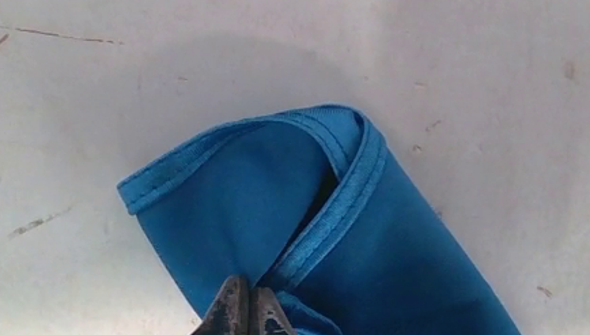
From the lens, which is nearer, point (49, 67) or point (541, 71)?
point (49, 67)

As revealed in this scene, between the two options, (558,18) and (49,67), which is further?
(558,18)

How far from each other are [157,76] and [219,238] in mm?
49

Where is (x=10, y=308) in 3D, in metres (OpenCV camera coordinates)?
(-0.078, 0.038, 0.151)

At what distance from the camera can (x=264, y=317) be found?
0.116 metres

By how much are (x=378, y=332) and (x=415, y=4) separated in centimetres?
10.0

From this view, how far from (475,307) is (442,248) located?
0.021m

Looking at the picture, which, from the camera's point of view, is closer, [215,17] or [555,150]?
[215,17]

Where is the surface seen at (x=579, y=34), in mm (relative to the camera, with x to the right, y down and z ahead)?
(96, -44, 210)

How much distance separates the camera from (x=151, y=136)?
162 millimetres

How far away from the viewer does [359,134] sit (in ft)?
0.534

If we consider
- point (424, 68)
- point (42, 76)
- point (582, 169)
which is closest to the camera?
point (42, 76)

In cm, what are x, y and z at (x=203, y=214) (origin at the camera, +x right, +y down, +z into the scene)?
(-2.4, 1.2, 14.8)

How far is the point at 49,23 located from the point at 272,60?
61 mm

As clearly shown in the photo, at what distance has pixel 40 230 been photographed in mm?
153

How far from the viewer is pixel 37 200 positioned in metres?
0.152

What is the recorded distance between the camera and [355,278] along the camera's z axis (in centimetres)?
16.2

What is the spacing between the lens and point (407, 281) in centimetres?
16.7

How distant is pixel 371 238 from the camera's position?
162 millimetres

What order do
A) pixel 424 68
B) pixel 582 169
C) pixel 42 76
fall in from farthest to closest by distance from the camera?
pixel 582 169
pixel 424 68
pixel 42 76

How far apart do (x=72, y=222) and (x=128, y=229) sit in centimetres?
1.5

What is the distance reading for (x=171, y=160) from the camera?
0.484ft

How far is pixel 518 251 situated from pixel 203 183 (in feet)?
0.395
